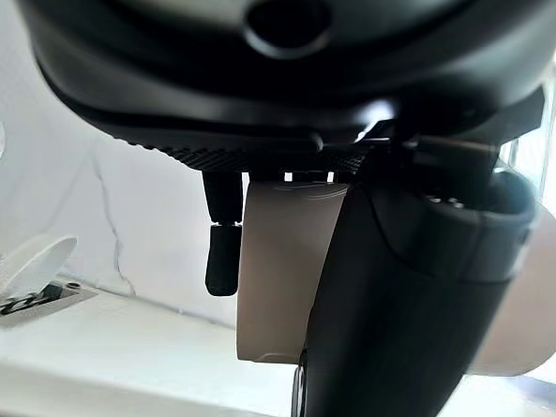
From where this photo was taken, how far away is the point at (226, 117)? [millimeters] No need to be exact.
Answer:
53 millimetres
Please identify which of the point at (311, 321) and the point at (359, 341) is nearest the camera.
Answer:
the point at (359, 341)
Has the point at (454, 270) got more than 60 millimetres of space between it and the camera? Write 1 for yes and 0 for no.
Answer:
0
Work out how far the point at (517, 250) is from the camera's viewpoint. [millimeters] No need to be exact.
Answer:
47 millimetres
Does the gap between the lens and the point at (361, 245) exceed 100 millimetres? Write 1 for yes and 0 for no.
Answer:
0
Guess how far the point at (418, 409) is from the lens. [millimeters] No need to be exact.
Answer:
57 millimetres
